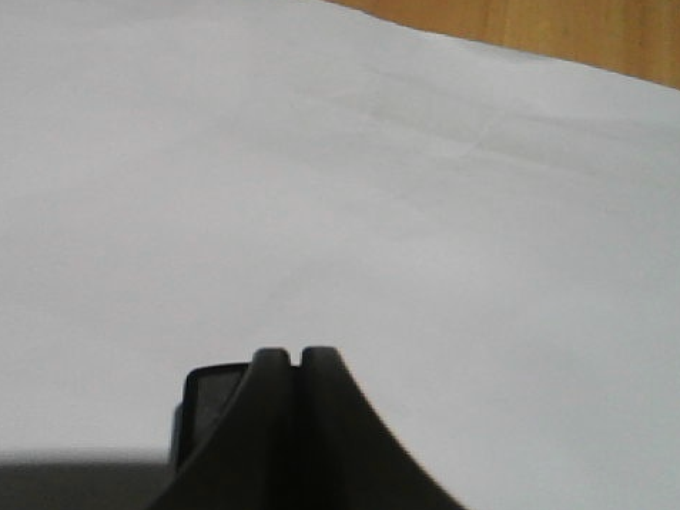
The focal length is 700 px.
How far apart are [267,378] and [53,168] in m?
0.147

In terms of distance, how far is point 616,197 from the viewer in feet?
0.763

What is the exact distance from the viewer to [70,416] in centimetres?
19.1

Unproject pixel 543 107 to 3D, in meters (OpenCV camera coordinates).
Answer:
(0.069, -0.050, 0.245)

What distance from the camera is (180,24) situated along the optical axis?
0.813 feet

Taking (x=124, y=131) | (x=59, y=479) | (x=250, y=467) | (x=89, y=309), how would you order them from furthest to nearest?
(x=124, y=131) → (x=89, y=309) → (x=59, y=479) → (x=250, y=467)

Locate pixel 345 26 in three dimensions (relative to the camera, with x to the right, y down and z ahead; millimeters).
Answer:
(2, -83, 254)

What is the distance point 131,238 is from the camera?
0.212 meters

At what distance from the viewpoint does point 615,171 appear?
0.776 ft

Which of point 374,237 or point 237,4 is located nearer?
point 374,237

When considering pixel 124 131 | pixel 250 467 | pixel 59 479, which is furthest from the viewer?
pixel 124 131

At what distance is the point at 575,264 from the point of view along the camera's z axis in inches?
8.72

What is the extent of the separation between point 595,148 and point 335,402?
174 mm

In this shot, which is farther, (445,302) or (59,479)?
(445,302)

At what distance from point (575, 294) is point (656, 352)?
27mm

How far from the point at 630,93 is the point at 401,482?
210mm

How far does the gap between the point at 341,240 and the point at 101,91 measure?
9.6 centimetres

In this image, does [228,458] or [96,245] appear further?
[96,245]

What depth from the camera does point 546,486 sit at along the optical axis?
19.4 centimetres

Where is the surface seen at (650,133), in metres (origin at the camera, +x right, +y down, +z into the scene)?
(0.103, -0.041, 0.244)

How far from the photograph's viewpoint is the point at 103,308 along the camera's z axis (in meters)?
0.203

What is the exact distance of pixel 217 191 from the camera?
222 millimetres
